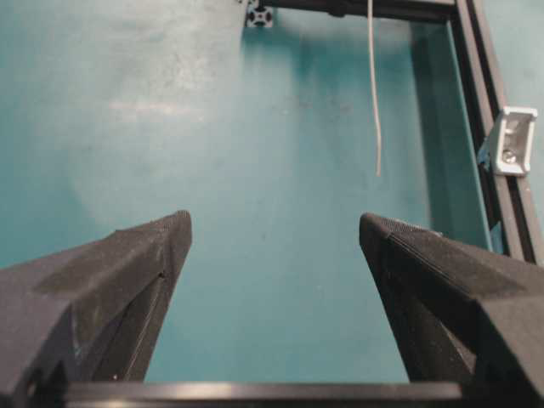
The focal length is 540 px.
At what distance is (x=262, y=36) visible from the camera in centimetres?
43.1

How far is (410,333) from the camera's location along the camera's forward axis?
13.1cm

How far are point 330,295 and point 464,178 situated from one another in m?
0.127

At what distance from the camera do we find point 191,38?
1.397 ft

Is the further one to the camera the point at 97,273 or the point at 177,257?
the point at 177,257

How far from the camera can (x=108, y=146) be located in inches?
14.01

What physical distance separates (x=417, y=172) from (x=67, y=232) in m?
0.223

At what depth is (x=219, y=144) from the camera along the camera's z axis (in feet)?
1.185

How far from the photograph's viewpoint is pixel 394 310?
13.8cm

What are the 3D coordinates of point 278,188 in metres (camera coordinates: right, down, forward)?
(0.010, -0.008, 0.342)

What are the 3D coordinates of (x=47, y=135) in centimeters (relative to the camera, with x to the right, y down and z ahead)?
(-14.4, -4.3, 36.0)

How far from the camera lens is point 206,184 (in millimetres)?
341

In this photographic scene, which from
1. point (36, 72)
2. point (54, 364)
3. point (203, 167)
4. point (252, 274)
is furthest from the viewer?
point (36, 72)

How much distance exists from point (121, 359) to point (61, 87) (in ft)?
1.012

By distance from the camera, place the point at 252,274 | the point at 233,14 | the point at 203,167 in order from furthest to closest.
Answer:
the point at 233,14
the point at 203,167
the point at 252,274

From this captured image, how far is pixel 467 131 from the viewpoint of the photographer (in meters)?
0.378

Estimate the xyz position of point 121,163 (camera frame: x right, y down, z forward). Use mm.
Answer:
(-91, -24, 348)

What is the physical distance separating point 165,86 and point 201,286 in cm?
16.4

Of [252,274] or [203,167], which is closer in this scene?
[252,274]

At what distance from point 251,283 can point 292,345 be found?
0.137 ft

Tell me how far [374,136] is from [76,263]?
29.5cm

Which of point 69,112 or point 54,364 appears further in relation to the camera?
point 69,112

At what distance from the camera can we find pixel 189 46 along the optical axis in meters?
0.420
